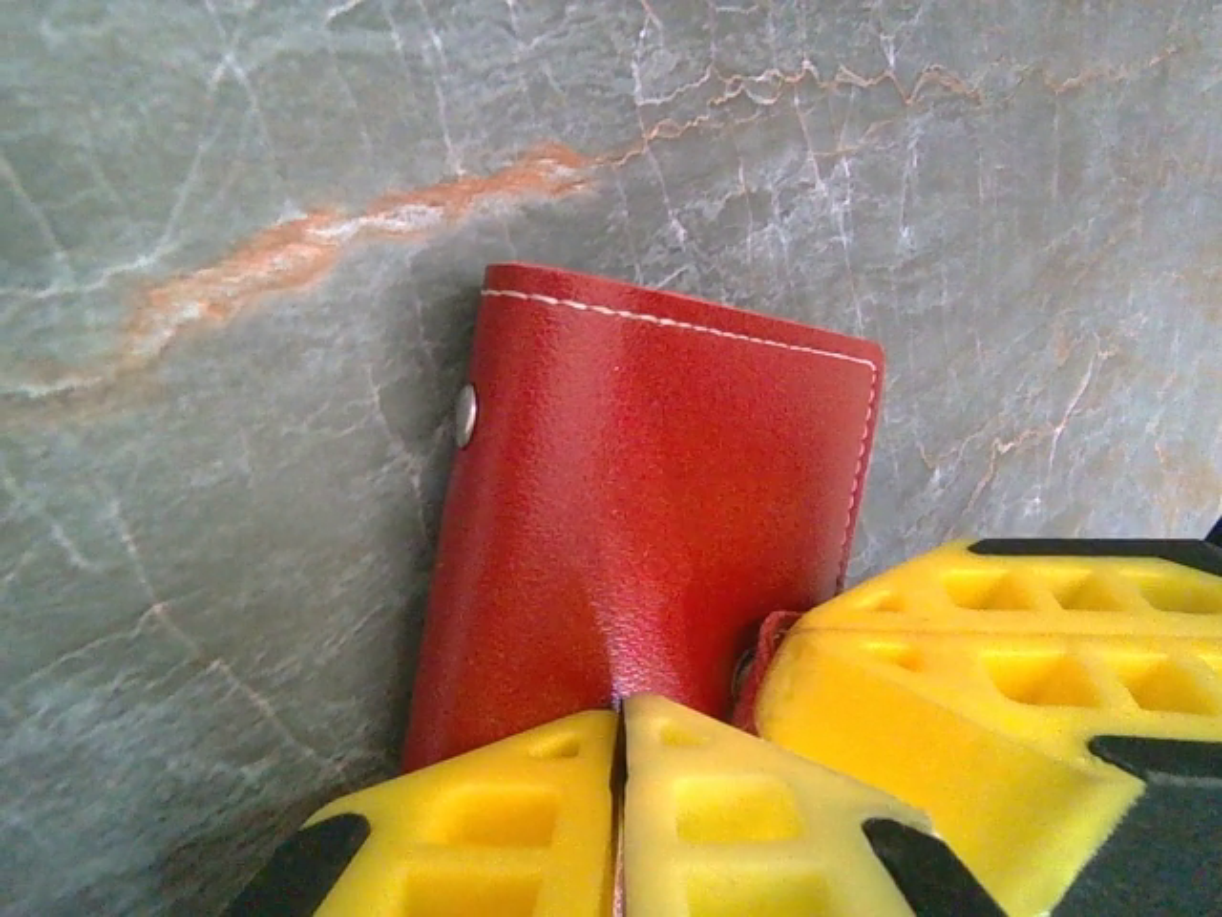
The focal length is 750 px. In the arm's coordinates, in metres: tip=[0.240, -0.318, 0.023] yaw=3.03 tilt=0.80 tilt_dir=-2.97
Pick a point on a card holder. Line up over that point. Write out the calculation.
Card holder: at (650, 514)
Where the gripper would land: (543, 696)
Error right in the image ≈ 0.006 m
Error up in the image ≈ 0.029 m
Image right, in the arm's axes = (cos(yaw), sin(yaw)) = (cos(3.03), sin(3.03)) = (-0.994, 0.111)
Image up, in the arm's axes = (-sin(yaw), cos(yaw)) = (-0.111, -0.994)
Move = error right · image right + error up · image up = 0.006 · (-0.994, 0.111) + 0.029 · (-0.111, -0.994) = (-0.009, -0.028) m
Target = tip + move = (0.240, -0.318) + (-0.009, -0.028) = (0.231, -0.346) m
Length of the move = √((-0.009)² + (-0.028)²) = 0.029 m
Lined up to begin with (within 0.02 m)? 0.029 ≥ 0.02, so no
